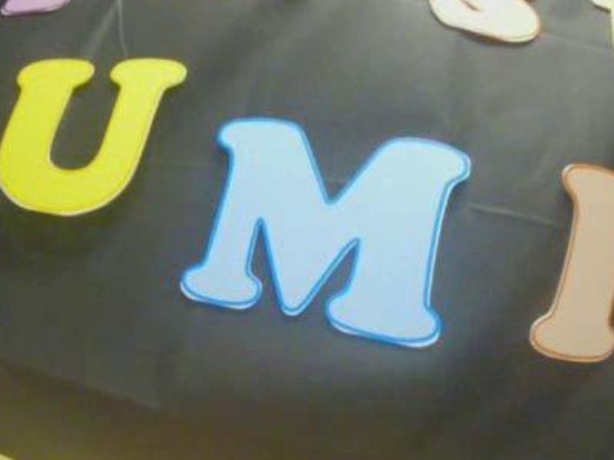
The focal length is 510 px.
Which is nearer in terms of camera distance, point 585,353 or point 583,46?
point 585,353

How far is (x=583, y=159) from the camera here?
62.7 centimetres

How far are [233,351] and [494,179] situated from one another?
434 mm

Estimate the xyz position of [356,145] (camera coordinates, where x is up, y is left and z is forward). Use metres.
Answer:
(0.134, -0.068, 0.670)

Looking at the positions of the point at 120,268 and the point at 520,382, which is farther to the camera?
the point at 120,268

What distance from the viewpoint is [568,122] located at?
64.6 centimetres

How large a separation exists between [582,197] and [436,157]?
0.215 m

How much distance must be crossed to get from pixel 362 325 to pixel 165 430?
12.00 inches

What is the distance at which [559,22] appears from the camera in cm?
70.3

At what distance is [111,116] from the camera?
0.726 metres

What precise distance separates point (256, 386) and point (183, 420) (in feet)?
0.369

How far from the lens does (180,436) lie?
0.575 meters

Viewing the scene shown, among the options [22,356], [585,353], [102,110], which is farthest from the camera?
[102,110]

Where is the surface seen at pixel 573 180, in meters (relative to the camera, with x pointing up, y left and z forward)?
(0.095, -0.368, 0.616)

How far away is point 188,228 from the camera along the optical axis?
65.5 centimetres

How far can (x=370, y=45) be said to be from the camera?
0.718 metres

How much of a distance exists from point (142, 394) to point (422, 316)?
386 mm

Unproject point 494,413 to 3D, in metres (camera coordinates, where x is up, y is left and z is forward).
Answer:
(-0.256, -0.247, 0.559)

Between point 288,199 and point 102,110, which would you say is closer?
point 288,199

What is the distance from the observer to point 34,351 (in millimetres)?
621

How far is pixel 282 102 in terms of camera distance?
702 millimetres

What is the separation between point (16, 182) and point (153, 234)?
0.901 ft

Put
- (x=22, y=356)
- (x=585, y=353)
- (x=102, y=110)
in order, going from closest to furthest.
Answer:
(x=585, y=353), (x=22, y=356), (x=102, y=110)
